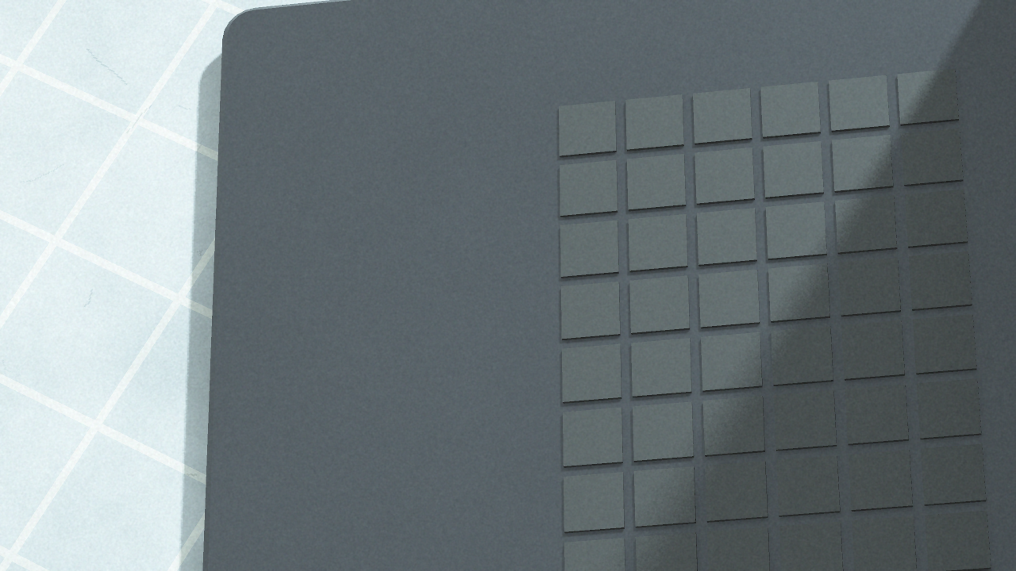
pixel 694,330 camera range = 0.970 meters
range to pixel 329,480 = 0.970 meters
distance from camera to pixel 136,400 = 1.005 meters
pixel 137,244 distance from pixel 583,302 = 0.137 meters
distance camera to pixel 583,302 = 0.979 meters
